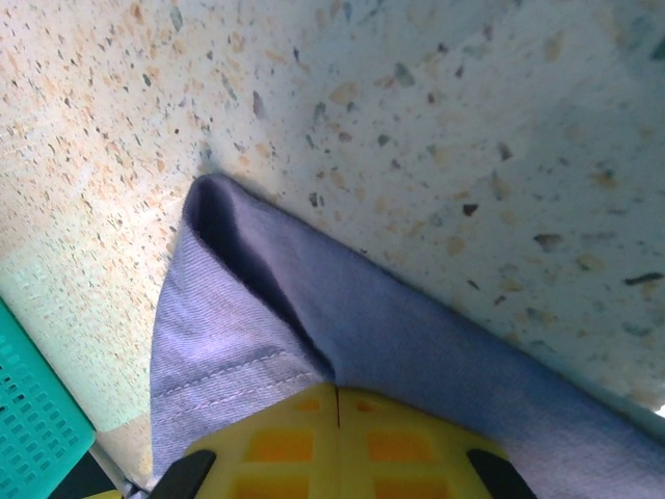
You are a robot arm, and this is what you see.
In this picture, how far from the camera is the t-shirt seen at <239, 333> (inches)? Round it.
4 in
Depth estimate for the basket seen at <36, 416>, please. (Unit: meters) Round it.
0.37 m
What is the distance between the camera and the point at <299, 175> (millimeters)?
69 mm
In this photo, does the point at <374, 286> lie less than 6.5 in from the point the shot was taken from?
yes
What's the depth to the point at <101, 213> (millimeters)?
130 mm
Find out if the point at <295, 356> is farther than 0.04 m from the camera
yes
